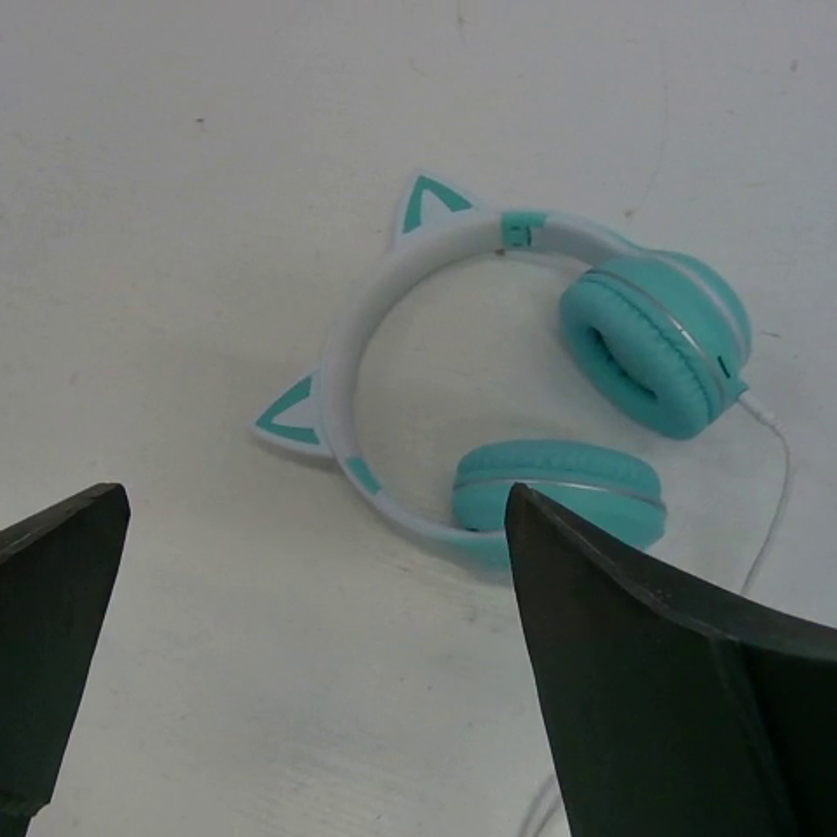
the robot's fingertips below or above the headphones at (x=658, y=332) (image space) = below
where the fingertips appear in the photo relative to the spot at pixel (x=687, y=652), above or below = above
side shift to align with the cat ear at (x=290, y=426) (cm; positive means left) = +2.1
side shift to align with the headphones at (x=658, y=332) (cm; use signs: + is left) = -13.5
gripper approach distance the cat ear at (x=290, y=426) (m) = 0.136
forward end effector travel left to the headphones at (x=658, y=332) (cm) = 12.6
